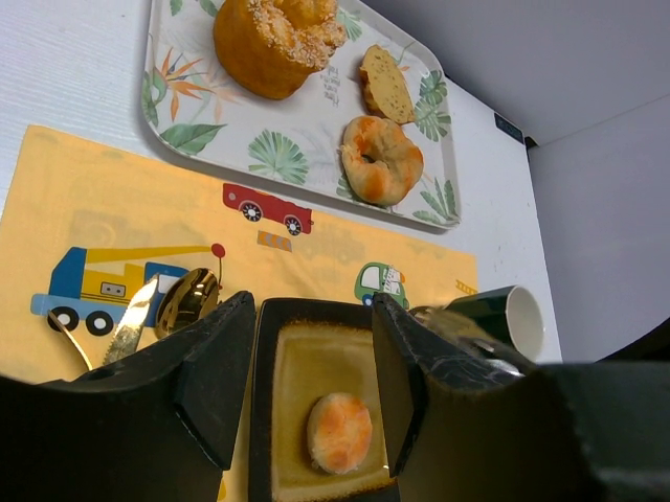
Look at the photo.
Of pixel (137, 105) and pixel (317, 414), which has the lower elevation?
pixel (137, 105)

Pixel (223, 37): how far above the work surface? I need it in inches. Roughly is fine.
1

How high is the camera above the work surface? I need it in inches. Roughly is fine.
13

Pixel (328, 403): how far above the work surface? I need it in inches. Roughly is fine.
1

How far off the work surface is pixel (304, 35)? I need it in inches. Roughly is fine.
3

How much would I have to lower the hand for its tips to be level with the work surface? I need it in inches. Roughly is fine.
8

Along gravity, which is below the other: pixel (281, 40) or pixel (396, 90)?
pixel (396, 90)

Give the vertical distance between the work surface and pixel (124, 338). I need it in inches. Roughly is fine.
0

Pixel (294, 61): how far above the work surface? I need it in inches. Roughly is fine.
3

